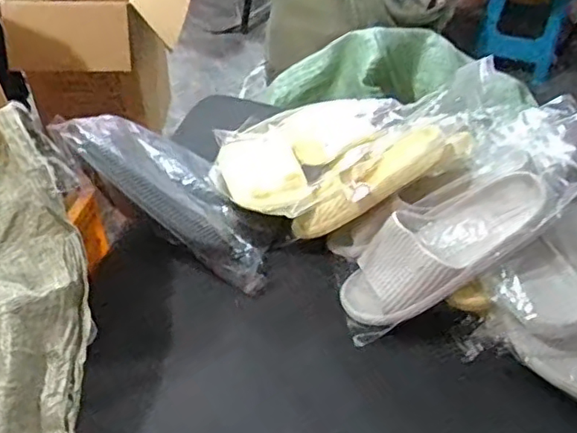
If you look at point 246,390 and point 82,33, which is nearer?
point 246,390

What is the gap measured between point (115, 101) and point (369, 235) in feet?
4.985

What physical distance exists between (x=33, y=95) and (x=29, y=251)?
1.592m

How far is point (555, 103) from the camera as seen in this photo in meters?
0.998

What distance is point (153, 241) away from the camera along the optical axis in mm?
875

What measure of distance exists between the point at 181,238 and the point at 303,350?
9.15 inches

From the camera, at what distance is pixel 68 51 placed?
200.7cm

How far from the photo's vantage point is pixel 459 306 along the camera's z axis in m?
0.755

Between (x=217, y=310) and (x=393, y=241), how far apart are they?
0.874ft

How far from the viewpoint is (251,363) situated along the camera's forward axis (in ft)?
2.751

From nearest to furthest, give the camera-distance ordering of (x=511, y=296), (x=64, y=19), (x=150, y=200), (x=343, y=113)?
(x=511, y=296), (x=150, y=200), (x=343, y=113), (x=64, y=19)

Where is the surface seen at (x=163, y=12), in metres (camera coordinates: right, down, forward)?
(-0.428, -0.668, 2.112)

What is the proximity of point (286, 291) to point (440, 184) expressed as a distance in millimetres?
254

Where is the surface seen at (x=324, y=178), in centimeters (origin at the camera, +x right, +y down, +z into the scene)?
(4.7, -4.9, 86.6)

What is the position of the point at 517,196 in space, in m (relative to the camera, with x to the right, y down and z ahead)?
(0.265, -0.018, 0.737)

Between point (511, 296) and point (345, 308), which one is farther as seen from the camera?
point (345, 308)

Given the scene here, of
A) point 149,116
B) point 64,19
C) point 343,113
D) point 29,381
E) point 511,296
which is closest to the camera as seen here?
point 29,381

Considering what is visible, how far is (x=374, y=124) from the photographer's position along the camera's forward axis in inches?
34.27

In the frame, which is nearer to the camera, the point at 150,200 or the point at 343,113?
the point at 150,200

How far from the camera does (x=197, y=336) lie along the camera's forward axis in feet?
2.752

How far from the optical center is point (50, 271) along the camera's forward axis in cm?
69.2

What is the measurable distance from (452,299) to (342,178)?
0.220m

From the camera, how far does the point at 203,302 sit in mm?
851
